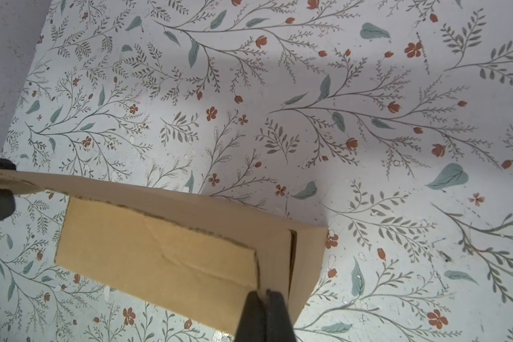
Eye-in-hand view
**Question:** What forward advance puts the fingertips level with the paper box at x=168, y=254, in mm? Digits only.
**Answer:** 48

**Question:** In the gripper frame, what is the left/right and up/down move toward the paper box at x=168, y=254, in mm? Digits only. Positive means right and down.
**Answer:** (-55, 24)

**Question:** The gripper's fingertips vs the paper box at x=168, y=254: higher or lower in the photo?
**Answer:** lower

